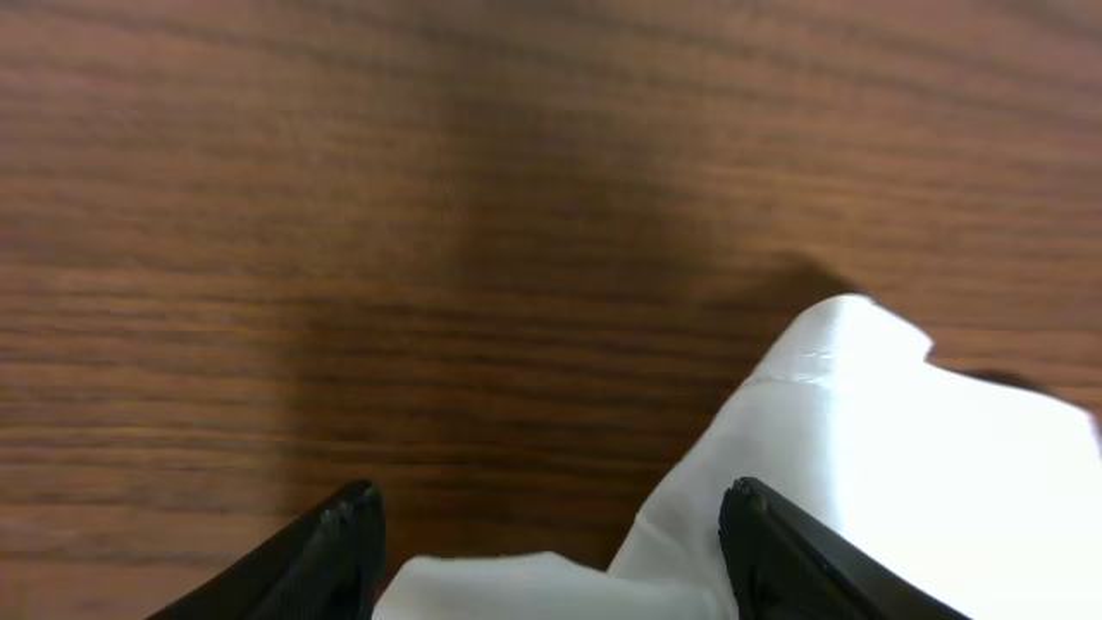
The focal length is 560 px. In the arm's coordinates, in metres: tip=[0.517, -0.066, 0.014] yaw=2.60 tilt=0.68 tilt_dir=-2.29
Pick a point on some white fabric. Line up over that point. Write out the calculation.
White fabric: at (939, 462)
Where the gripper would land: (537, 495)
Error right in the picture ≈ 0.091 m
Error up in the picture ≈ 0.007 m
Picture right, in the arm's axes = (cos(yaw), sin(yaw)) = (cos(2.60), sin(2.60)) = (-0.857, 0.516)
Picture up, in the arm's axes = (-sin(yaw), cos(yaw)) = (-0.516, -0.857)
Move = error right * picture right + error up * picture up = 0.091 * (-0.857, 0.516) + 0.007 * (-0.516, -0.857) = (-0.082, 0.041) m
New position = tip + move = (0.517, -0.066) + (-0.082, 0.041) = (0.435, -0.025) m
Length of the move = sqrt((-0.082)^2 + 0.041^2) = 0.092 m
Lined up already (within 0.02 m)? 0.092 >= 0.02, so no
